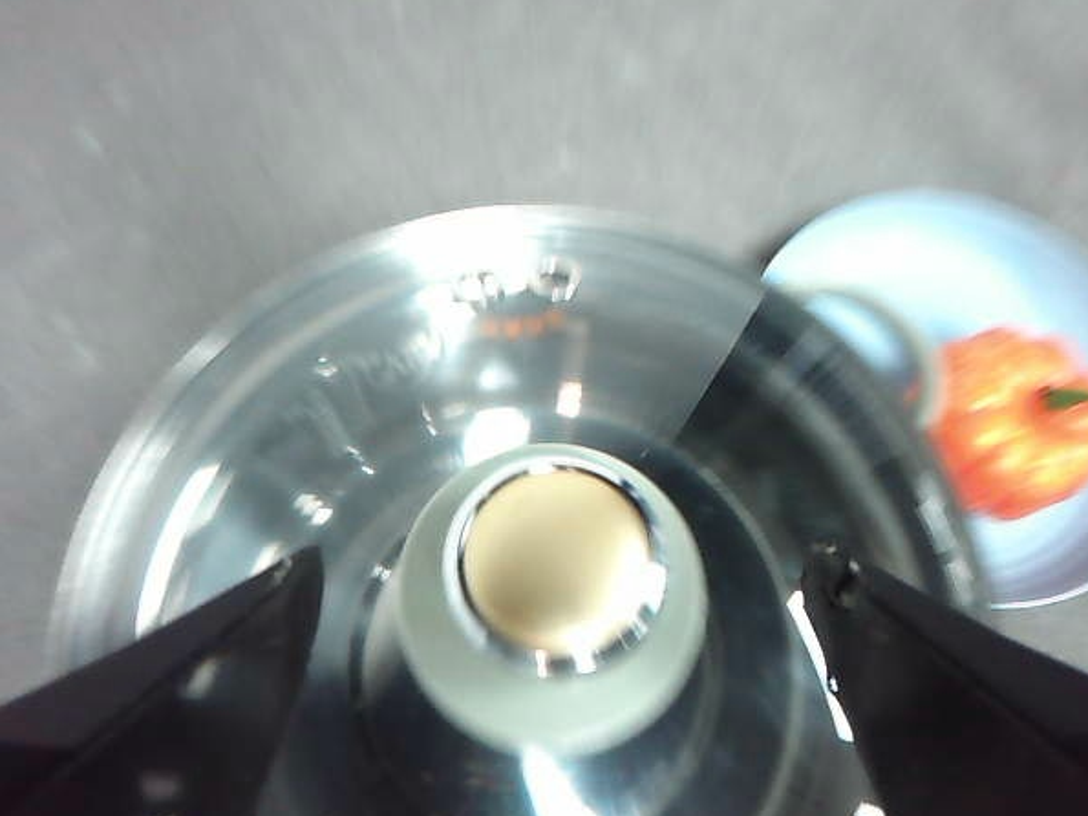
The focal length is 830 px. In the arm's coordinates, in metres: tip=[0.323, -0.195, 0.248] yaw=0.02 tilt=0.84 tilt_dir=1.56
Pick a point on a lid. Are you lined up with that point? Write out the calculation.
Lid: at (565, 450)
Spot straight below the gripper: (564, 660)
Gap right in the image ≈ 0.000 m
Gap up in the image ≈ 0.045 m
Image right, in the arm's axes = (cos(yaw), sin(yaw)) = (cos(0.02), sin(0.02)) = (1.000, 0.020)
Image up, in the arm's axes = (-sin(yaw), cos(yaw)) = (-0.020, 1.000)
Move = gap right × image right + gap up × image up = 0.000 × (1.000, 0.020) + 0.045 × (-0.020, 1.000) = (-0.001, 0.045) m
Goal = tip + move = (0.323, -0.195) + (-0.001, 0.045) = (0.322, -0.150) m
Length of the move = √((-0.001)² + 0.045²) = 0.045 m
Lined up (within 0.02 m)? 0.045 ≥ 0.02, so no
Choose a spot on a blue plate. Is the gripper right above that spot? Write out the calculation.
Blue plate: at (960, 264)
Spot straight below the gripper: (564, 660)
Gap right in the image ≈ 0.214 m
Gap up in the image ≈ 0.236 m
Image right, in the arm's axes = (cos(yaw), sin(yaw)) = (cos(0.02), sin(0.02)) = (1.000, 0.020)
Image up, in the arm's axes = (-sin(yaw), cos(yaw)) = (-0.020, 1.000)
Move = gap right × image right + gap up × image up = 0.214 × (1.000, 0.020) + 0.236 × (-0.020, 1.000) = (0.209, 0.240) m
Goal = tip + move = (0.323, -0.195) + (0.209, 0.240) = (0.532, 0.045) m
Length of the move = √(0.209² + 0.240²) = 0.318 m
Lined up (within 0.02 m)? 0.318 ≥ 0.02, so no
